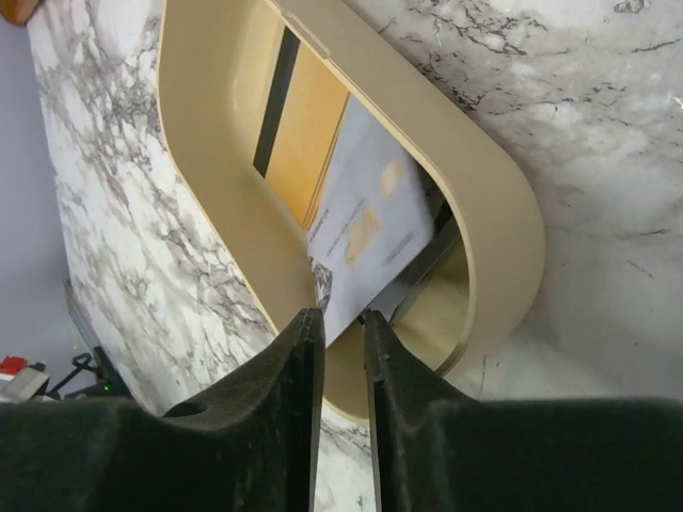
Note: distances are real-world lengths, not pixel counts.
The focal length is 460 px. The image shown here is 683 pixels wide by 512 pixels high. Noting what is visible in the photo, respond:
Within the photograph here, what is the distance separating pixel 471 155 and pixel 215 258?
236mm

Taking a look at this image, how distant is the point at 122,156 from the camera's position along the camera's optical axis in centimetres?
43.4

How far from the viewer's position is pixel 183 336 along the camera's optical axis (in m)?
0.412

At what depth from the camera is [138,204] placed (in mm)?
427

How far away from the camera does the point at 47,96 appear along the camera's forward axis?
24.96 inches

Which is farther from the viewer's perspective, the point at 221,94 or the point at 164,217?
the point at 164,217

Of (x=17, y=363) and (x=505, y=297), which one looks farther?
(x=17, y=363)

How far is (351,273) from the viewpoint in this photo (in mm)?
171

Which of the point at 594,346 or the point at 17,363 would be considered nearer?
the point at 594,346

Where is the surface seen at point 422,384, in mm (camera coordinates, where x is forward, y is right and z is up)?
(83, 15, -23)

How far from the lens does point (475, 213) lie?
0.364ft

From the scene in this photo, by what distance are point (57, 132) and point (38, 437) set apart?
72.7cm

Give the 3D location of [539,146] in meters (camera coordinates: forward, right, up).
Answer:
(0.131, 0.057, 0.032)

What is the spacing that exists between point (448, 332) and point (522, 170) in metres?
0.063

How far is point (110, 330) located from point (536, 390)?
2.040ft

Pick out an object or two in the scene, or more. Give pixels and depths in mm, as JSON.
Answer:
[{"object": "tan tray", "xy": [487, 204], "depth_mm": 115}, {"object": "pale card", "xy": [376, 230], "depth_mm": 160}]

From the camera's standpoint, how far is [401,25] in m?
0.160

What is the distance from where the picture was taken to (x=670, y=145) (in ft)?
0.349
